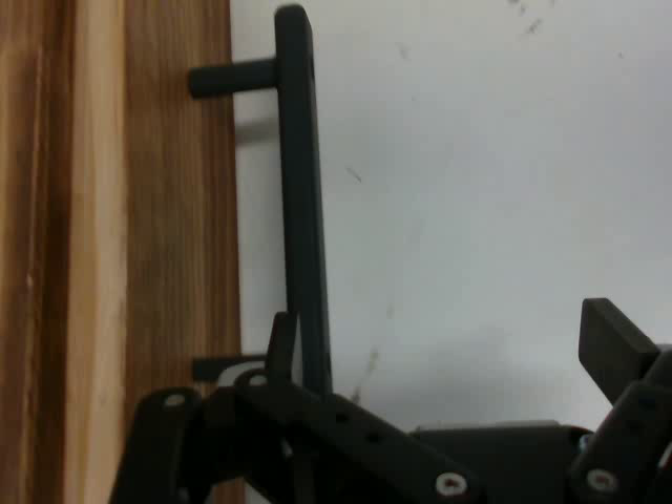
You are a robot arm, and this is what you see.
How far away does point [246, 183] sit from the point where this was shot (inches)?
12.5 in
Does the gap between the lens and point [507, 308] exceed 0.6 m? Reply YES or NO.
NO
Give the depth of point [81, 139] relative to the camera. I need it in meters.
0.204 m
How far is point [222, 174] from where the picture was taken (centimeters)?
29.4 cm
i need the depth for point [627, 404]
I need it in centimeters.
11.2 cm
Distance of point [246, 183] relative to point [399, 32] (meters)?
0.108 m
